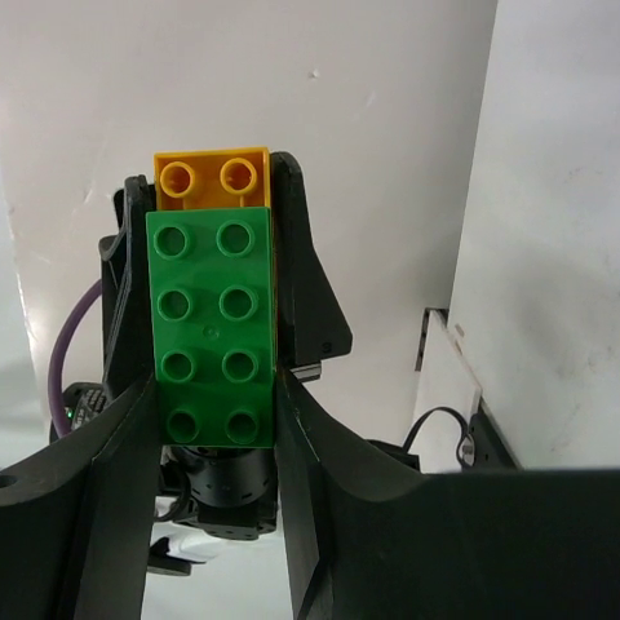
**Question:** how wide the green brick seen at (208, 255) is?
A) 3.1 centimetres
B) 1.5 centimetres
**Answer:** A) 3.1 centimetres

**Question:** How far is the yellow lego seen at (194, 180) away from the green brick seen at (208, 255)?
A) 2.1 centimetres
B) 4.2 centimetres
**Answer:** A) 2.1 centimetres

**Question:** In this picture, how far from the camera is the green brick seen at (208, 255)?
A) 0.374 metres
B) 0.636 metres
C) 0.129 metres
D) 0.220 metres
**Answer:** C) 0.129 metres

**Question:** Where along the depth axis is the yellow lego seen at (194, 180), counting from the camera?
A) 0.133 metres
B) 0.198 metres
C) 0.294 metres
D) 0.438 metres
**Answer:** A) 0.133 metres

